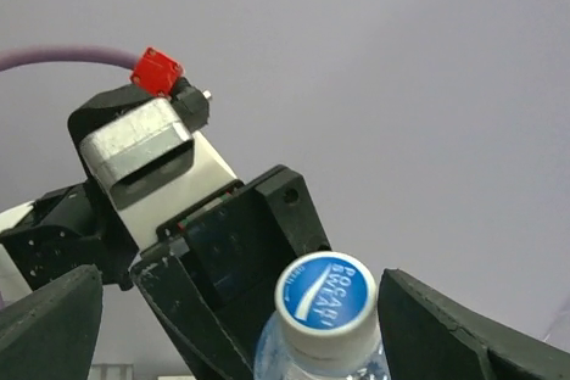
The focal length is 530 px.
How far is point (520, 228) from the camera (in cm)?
80.9
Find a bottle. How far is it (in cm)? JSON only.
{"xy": [319, 364], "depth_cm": 15.5}
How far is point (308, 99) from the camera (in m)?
0.65
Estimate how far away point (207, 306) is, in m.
0.24
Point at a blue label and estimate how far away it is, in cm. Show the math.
Position in the image: (327, 285)
Edge pixels: (281, 293), (368, 293)
Apparent size = 368 - 281 = 87 px
Real size ≈ 2.4 cm
Distance = focal length * real size / apparent size = 530 * 2.4 / 87 = 14.6 cm
